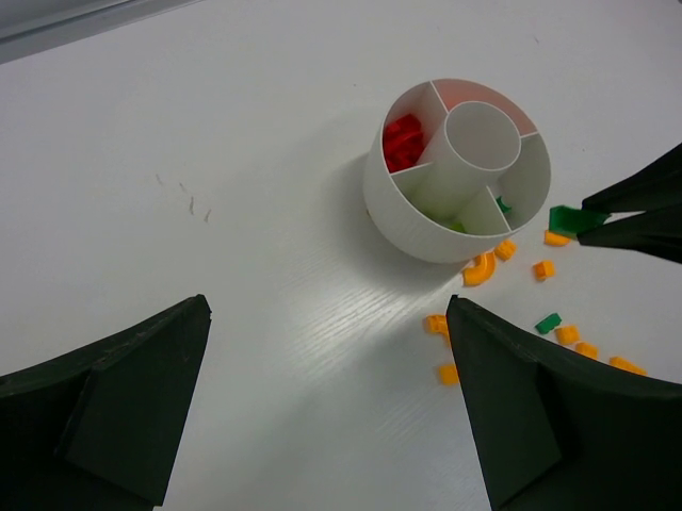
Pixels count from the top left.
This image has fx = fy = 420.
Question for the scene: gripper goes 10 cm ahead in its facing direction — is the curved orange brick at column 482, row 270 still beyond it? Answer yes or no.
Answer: yes
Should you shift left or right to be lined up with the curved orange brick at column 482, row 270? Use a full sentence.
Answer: With respect to the fingers, the curved orange brick at column 482, row 270 is located on the right.
